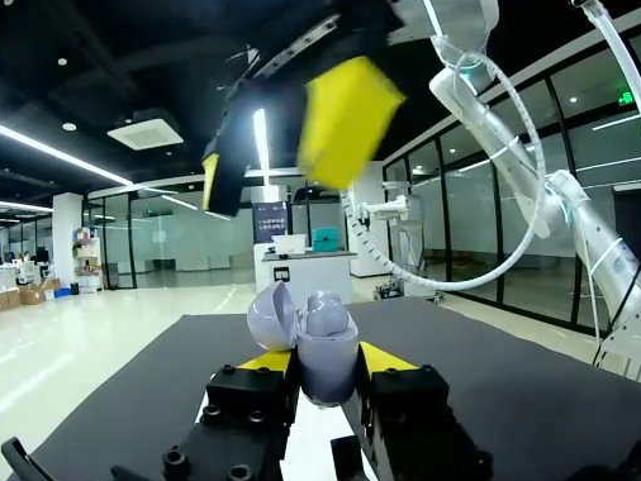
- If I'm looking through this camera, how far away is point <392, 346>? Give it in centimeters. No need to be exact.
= 42
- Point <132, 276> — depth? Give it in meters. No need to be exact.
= 4.19
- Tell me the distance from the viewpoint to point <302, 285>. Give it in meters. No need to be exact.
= 2.50
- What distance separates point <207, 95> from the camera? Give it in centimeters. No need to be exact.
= 250
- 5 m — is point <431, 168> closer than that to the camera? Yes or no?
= yes
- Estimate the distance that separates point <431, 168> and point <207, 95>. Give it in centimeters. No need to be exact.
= 319
